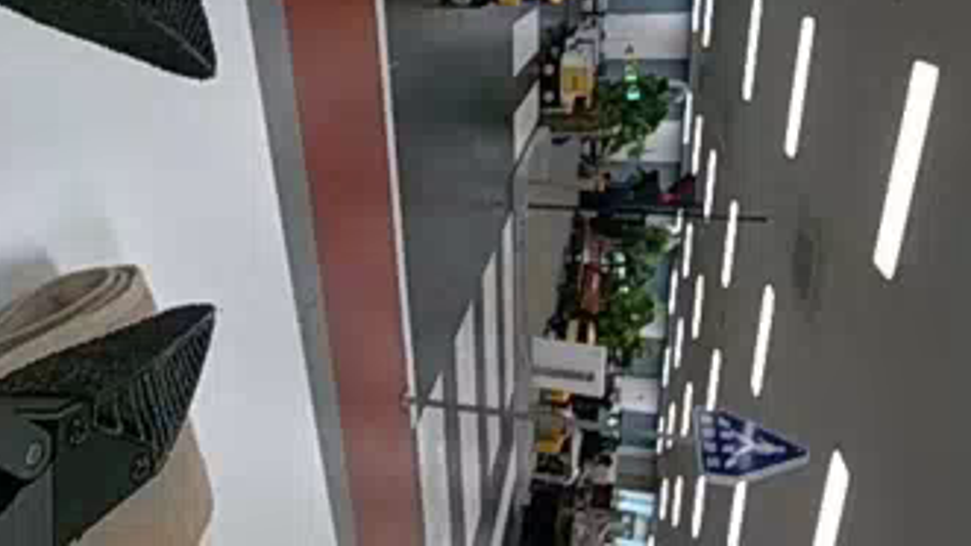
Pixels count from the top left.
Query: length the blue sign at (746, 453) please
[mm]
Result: 547 mm
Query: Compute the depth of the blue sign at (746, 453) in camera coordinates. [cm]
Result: 301.0 cm
